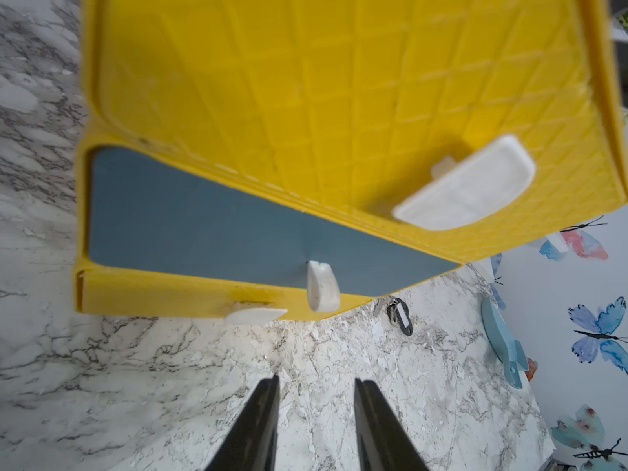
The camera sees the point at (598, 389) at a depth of 0.53 m.
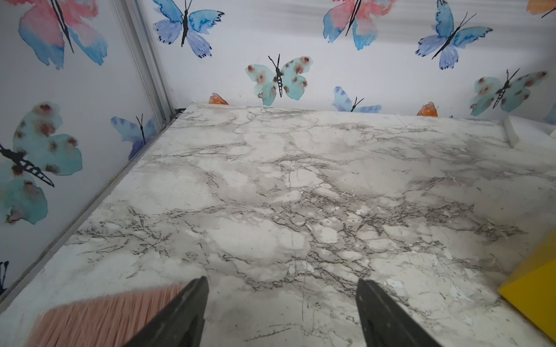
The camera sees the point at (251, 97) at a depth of 0.48 m.
